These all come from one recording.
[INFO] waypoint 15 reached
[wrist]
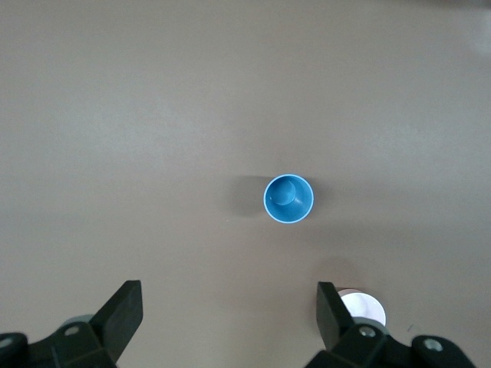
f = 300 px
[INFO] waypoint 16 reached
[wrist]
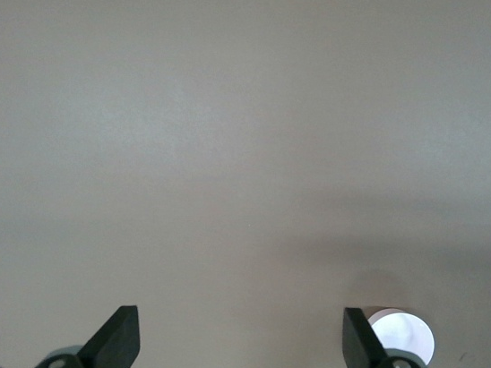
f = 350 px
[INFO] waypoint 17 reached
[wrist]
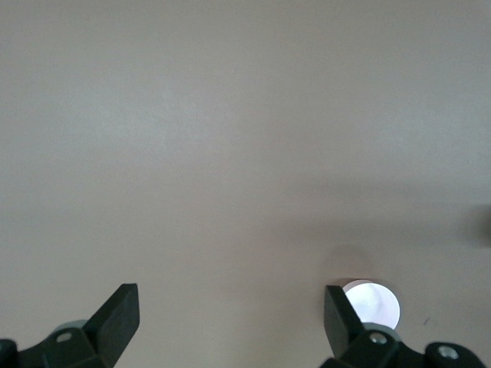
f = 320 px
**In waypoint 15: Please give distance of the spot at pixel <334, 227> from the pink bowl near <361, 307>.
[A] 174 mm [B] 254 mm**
[A] 174 mm

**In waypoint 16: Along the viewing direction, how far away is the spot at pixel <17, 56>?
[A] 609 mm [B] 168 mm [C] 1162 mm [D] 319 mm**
[A] 609 mm

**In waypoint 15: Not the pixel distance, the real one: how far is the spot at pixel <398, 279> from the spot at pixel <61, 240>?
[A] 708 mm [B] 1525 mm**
[A] 708 mm

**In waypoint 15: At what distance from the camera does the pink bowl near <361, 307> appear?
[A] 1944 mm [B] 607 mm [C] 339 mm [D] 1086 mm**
[B] 607 mm

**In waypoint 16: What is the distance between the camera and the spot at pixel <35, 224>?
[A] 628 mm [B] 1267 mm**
[A] 628 mm

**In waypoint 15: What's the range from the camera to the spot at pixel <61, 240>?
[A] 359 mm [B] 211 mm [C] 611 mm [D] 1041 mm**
[C] 611 mm

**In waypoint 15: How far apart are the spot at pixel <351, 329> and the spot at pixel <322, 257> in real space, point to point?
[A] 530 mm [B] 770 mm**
[A] 530 mm

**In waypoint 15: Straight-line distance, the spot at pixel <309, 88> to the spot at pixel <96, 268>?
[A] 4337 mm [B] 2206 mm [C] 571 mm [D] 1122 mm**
[C] 571 mm

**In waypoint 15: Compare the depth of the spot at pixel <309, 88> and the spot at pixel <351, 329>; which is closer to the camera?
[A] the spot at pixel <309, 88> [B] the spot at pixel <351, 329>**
[B] the spot at pixel <351, 329>

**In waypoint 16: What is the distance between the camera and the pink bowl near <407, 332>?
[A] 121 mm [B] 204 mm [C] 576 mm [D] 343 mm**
[C] 576 mm

